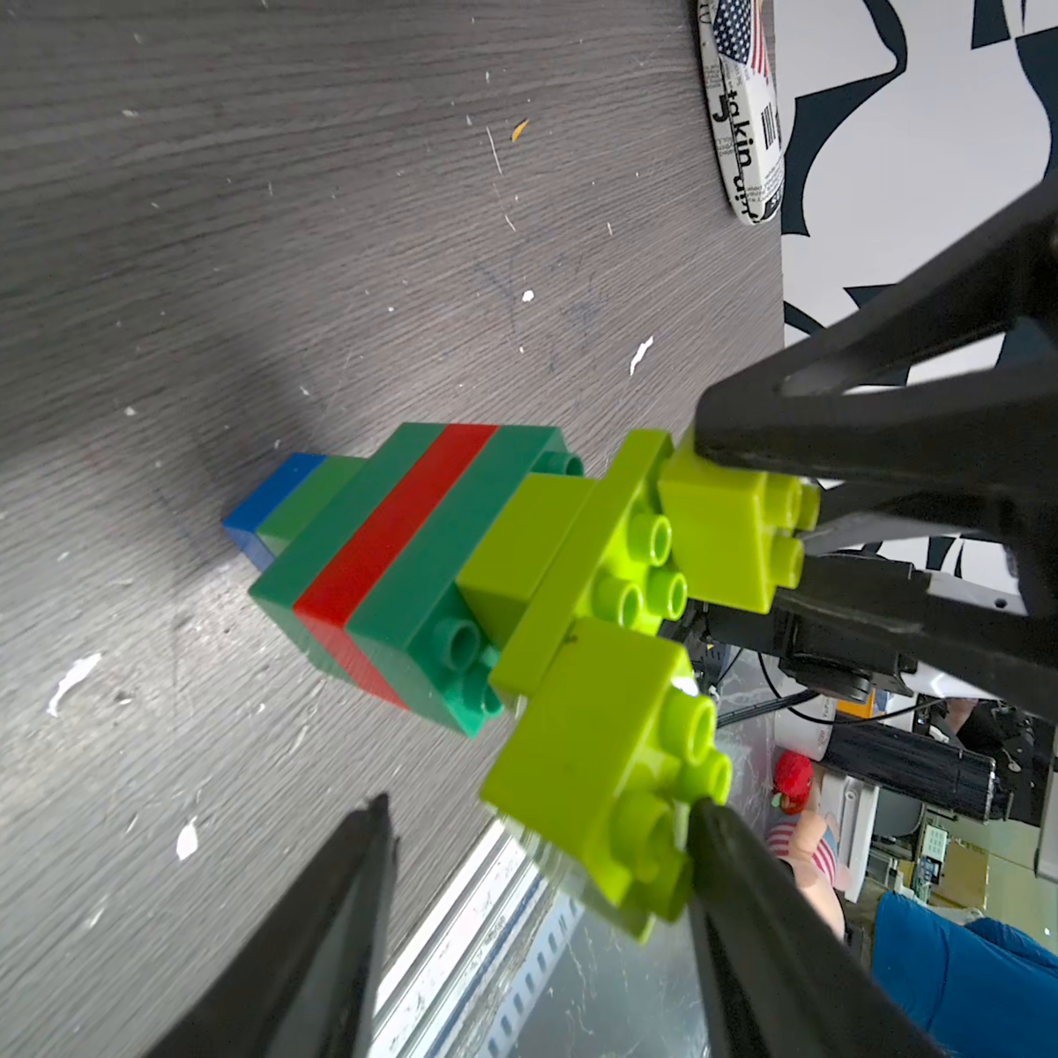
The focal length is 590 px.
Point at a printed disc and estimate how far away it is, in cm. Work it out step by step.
Position in the image: (743, 111)
Endpoints: (707, 113), (777, 109)
Size in pixels = √((777 - 707)² + (113 - 109)²) = 70 px
Real size ≈ 4.5 cm
Distance = focal length × real size / size in pixels = 590 × 4.5 / 70 = 37.9 cm
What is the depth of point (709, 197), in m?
0.412
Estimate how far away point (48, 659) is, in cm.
14.5
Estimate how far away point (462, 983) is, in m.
0.291
